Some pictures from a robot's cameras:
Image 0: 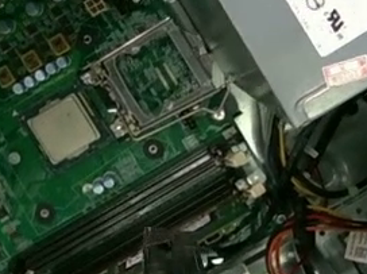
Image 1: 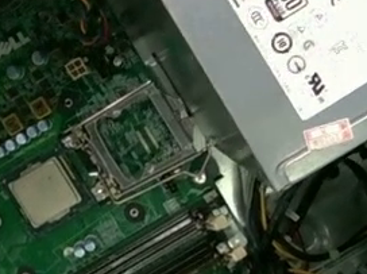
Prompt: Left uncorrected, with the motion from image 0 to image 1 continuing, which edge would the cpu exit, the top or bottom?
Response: Bottom.

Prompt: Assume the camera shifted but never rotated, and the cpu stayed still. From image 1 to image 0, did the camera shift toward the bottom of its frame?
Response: Yes.

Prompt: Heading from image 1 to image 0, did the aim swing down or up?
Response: Down.

